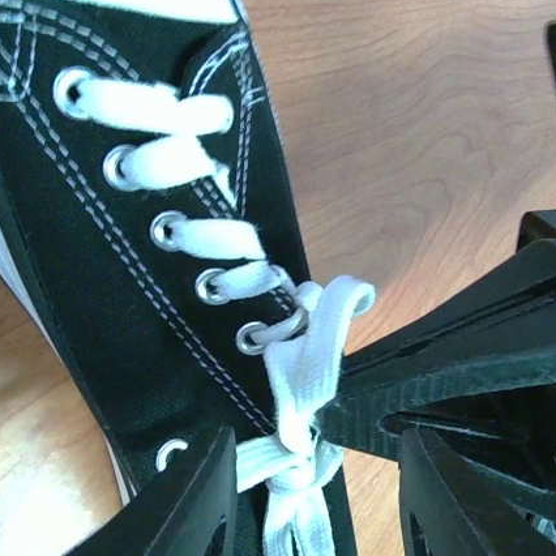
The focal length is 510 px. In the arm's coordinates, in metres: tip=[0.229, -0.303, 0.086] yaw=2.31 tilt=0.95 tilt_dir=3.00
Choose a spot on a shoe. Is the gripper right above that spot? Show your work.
Shoe: pixel (88, 98)
Going straight down, the gripper lands at: (198, 431)
Offset right in the image ≈ -0.034 m
Offset up in the image ≈ 0.070 m
Image right, in the arm's axes = (cos(yaw), sin(yaw)) = (cos(2.31), sin(2.31)) = (-0.674, 0.739)
Image up, in the arm's axes = (-sin(yaw), cos(yaw)) = (-0.739, -0.674)
Move = offset right × image right + offset up × image up = -0.034 × (-0.674, 0.739) + 0.070 × (-0.739, -0.674) = (-0.029, -0.072) m
New position = tip + move = (0.229, -0.303) + (-0.029, -0.072) = (0.200, -0.375) m
Length of the move = √((-0.029)² + (-0.072)²) = 0.078 m
Lined up (within 0.02 m)? 0.078 ≥ 0.02, so no
